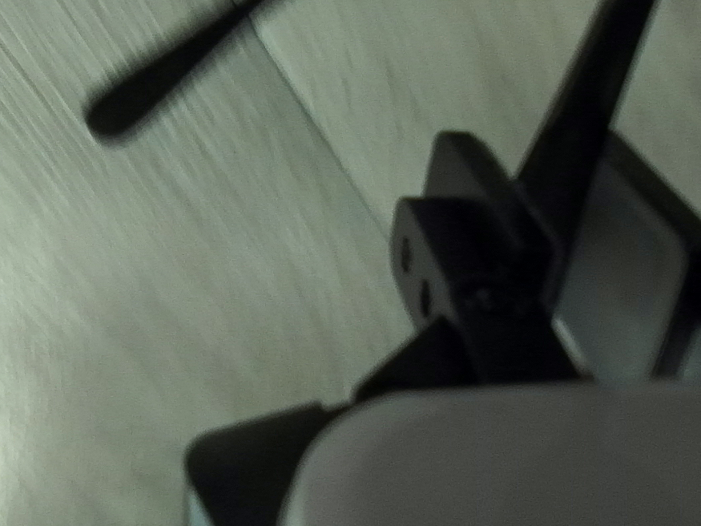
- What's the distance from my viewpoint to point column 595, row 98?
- Around 0.147 meters.
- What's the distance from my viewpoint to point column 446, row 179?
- Around 0.153 meters.
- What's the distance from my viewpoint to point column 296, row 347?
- Around 0.366 meters.
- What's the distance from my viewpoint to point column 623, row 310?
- Around 0.146 meters.
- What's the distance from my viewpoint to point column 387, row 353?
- Around 0.378 meters.
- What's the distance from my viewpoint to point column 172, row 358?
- Around 0.353 meters.
